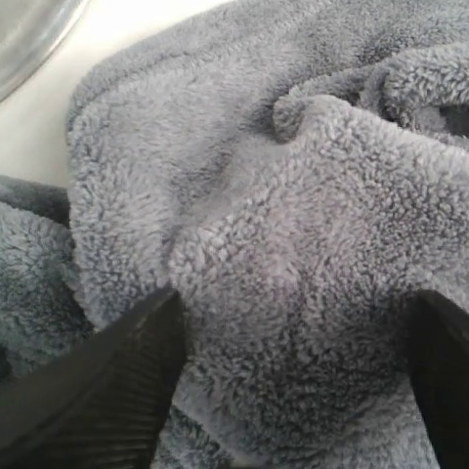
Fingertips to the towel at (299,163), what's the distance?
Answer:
4.7 cm
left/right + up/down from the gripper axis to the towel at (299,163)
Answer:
right 0.1 cm and up 4.3 cm
